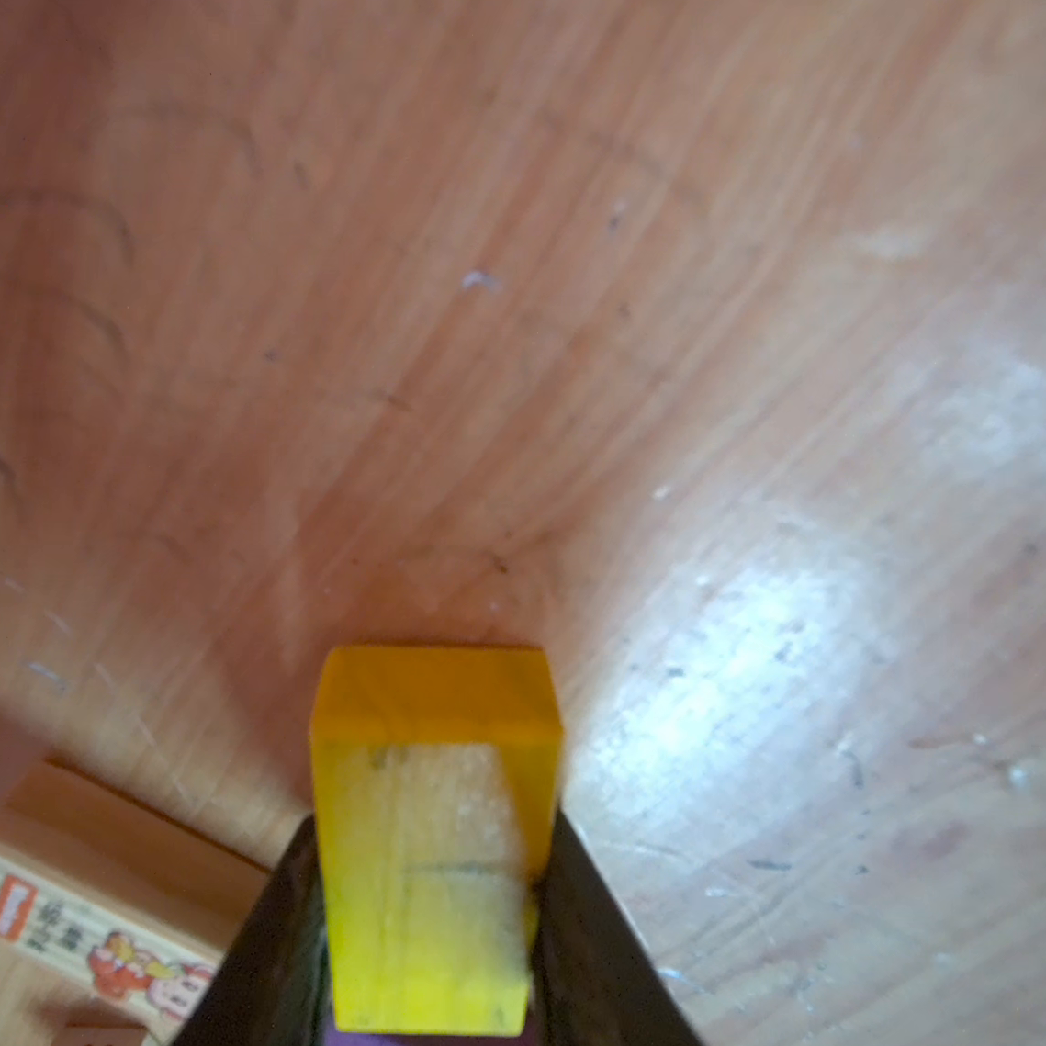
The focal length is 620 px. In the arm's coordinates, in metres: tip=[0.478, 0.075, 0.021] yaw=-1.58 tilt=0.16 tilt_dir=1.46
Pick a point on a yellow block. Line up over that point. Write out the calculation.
Yellow block: at (438, 844)
Going straight down, the gripper lands at: (440, 846)
Gap right in the image ≈ 0.002 m
Gap up in the image ≈ 0.017 m
Image right, in the arm's axes = (cos(yaw), sin(yaw)) = (cos(-1.58), sin(-1.58)) = (-0.009, -1.000)
Image up, in the arm's axes = (-sin(yaw), cos(yaw)) = (1.000, -0.009)
Move = gap right × image right + gap up × image up = 0.002 × (-0.009, -1.000) + 0.017 × (1.000, -0.009) = (0.017, -0.002) m
Target = tip + move = (0.478, 0.075) + (0.017, -0.002) = (0.495, 0.073) m
Distance to move = √(0.017² + (-0.002)²) = 0.017 m
Lined up already (within 0.02 m)? 0.017 < 0.02, so yes
